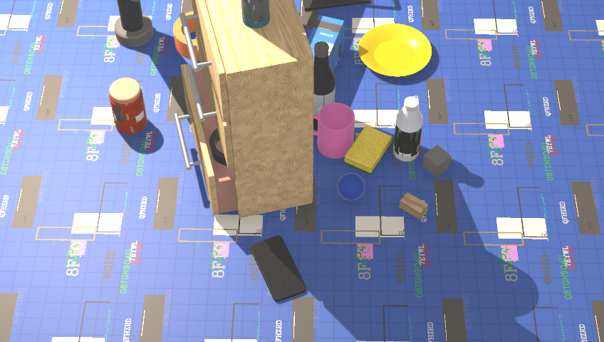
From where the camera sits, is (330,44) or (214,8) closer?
(214,8)

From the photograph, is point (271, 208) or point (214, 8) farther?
point (271, 208)

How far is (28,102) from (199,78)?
40.5cm

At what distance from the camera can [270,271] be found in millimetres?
2136

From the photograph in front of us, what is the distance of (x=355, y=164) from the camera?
7.519ft

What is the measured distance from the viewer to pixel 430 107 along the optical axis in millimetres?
2408

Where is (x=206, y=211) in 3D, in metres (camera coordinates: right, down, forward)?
(-0.199, 0.085, 2.236)

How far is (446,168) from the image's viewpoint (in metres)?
2.298

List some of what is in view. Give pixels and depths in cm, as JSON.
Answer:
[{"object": "ball", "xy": [350, 187], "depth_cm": 221.0}, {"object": "phone", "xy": [278, 268], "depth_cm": 214.1}]

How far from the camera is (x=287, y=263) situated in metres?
2.148

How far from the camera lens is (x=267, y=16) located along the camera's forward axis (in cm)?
194.2

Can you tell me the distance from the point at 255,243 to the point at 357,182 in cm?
24.5

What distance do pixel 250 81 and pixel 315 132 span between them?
0.443 metres

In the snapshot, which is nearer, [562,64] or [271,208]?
[271,208]

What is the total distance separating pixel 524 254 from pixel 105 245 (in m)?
0.847

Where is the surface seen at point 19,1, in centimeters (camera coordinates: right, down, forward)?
(-68.7, -41.3, 262.4)

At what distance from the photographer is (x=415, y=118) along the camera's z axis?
2219 mm

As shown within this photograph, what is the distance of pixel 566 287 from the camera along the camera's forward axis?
2.121m
